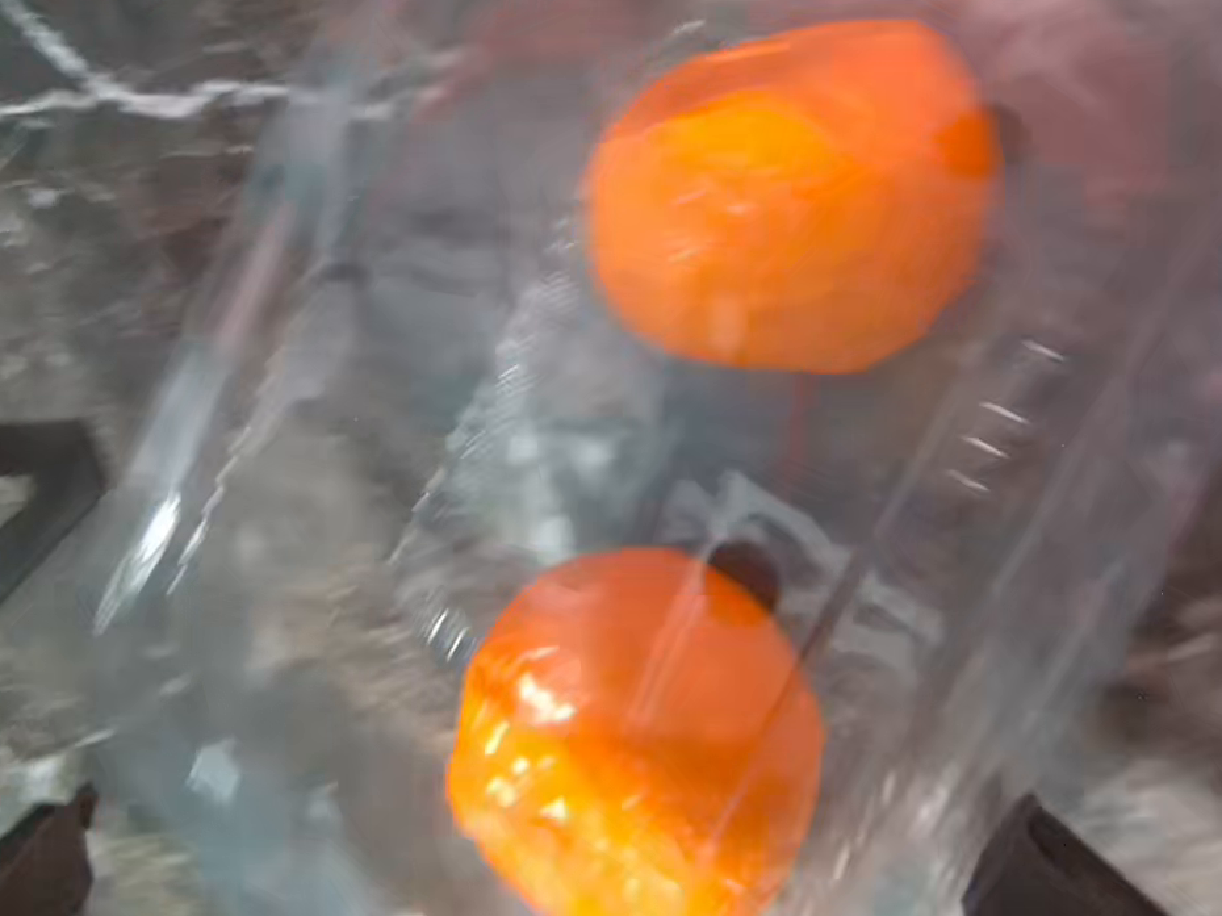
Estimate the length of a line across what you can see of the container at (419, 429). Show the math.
Physical span ≈ 21.8 cm
Edges: (246, 199), (1152, 587)
Span in pixels = √((1152 - 246)² + (587 - 199)²) = 986 px
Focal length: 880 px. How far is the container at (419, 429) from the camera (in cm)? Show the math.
Distance from the camera = focal length × physical span / span in pixels = 880 × 21.8 / 986 = 19.5 cm
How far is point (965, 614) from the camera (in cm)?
14.6
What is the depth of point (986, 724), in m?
0.14
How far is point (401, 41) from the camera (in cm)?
22.7
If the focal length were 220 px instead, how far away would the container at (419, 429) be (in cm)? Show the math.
Distance from the camera = focal length × physical span / span in pixels = 220 × 21.8 / 986 = 4.9 cm
